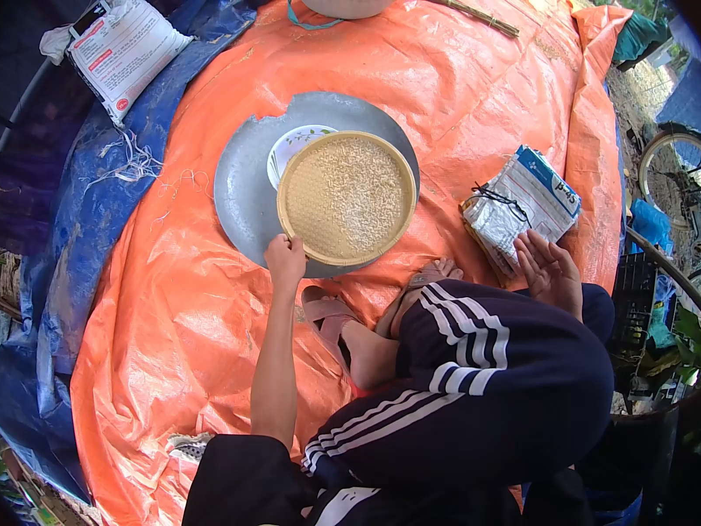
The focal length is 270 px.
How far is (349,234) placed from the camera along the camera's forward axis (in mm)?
514

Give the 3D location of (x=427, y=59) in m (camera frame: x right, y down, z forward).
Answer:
(0.254, -0.644, 0.654)

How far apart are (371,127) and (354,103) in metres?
0.080

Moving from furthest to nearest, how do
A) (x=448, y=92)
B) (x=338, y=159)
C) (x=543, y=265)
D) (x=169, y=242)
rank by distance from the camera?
(x=448, y=92), (x=169, y=242), (x=338, y=159), (x=543, y=265)

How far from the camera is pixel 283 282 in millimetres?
434

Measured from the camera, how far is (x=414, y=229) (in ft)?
2.077

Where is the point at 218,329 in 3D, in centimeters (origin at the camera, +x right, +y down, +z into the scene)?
(-32.1, 16.6, 58.7)

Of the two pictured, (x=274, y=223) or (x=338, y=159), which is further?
(x=274, y=223)

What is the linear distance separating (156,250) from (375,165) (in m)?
0.589

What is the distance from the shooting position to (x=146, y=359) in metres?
0.543

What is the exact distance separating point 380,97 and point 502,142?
386 mm

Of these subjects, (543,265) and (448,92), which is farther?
(448,92)

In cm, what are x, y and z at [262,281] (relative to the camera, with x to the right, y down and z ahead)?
(-20.9, 4.5, 61.6)

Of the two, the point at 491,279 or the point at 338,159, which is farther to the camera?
the point at 491,279

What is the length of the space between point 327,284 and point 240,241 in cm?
22.3

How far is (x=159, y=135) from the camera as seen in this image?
0.608 m

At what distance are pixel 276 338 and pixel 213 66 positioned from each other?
2.856ft

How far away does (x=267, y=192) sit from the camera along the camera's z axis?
2.074 ft

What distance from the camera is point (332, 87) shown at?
2.080ft

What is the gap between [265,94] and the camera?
0.611 m

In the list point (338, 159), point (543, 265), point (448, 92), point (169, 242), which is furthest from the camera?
point (448, 92)

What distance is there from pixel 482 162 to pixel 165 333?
3.211 ft

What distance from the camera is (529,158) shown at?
47.5 cm
